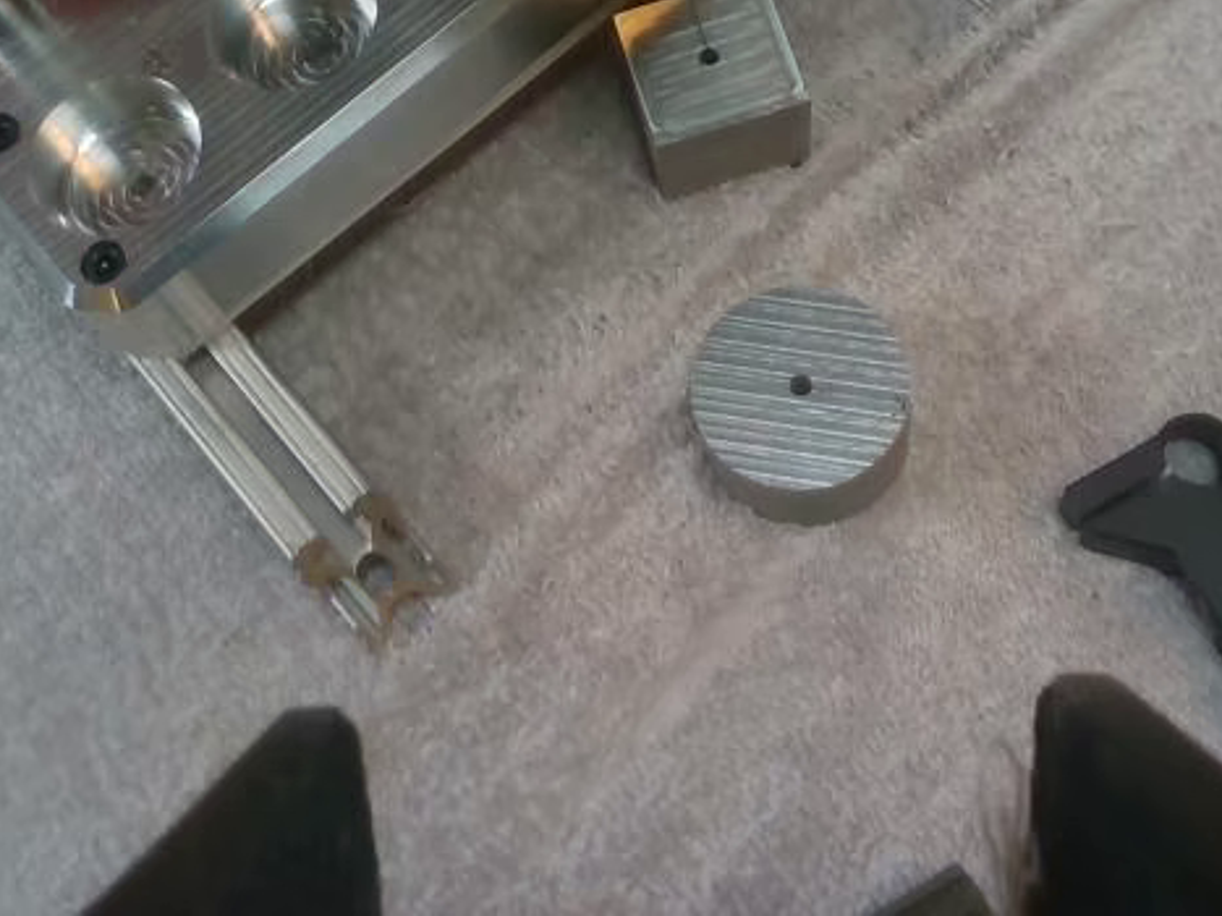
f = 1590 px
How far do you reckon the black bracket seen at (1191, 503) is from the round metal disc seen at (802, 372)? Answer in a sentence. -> Between the black bracket seen at (1191, 503) and the round metal disc seen at (802, 372), the distance is 3.5 inches.
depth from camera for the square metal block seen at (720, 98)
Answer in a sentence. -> The square metal block seen at (720, 98) appears at a camera distance of 15.2 inches.
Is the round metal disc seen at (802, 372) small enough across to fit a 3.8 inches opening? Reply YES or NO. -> YES
